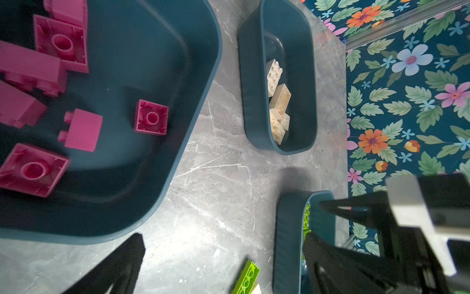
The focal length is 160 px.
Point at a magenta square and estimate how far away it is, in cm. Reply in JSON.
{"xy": [150, 123], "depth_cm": 18.4}
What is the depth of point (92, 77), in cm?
17.0
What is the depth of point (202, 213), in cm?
25.1
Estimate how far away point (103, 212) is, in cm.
16.0
